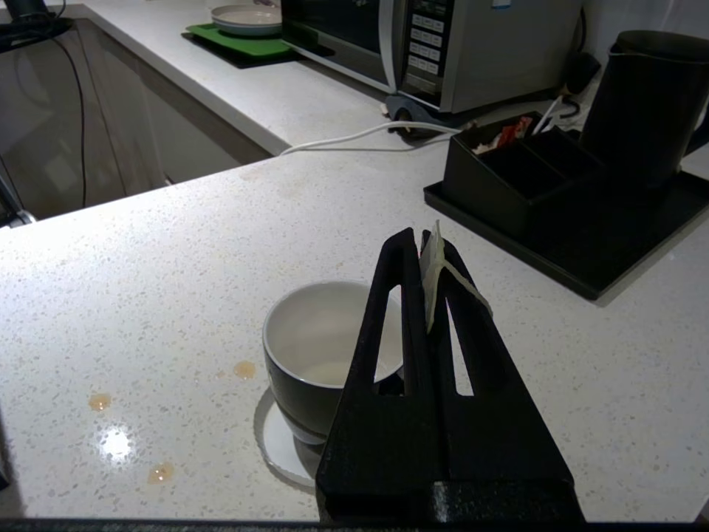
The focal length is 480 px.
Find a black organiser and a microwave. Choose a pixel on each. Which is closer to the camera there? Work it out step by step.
Black organiser: at (509, 170), depth ≈ 55.6 cm
Microwave: at (464, 44), depth ≈ 70.1 cm
Comparison: 55.6 < 70.1
Closer to the camera: black organiser
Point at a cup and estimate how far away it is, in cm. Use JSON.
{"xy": [317, 348], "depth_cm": 34.8}
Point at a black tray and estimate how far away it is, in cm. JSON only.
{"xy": [590, 244], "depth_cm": 54.5}
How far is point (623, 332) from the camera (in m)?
0.446
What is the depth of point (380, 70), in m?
0.824
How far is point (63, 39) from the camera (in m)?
1.372
